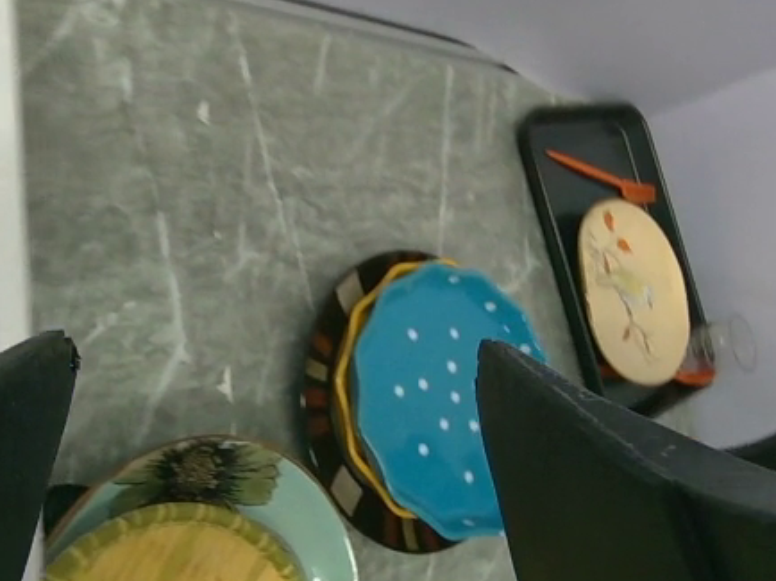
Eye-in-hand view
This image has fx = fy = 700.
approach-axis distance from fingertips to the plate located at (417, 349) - 200 mm.
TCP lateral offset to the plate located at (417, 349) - Right: 88 mm.
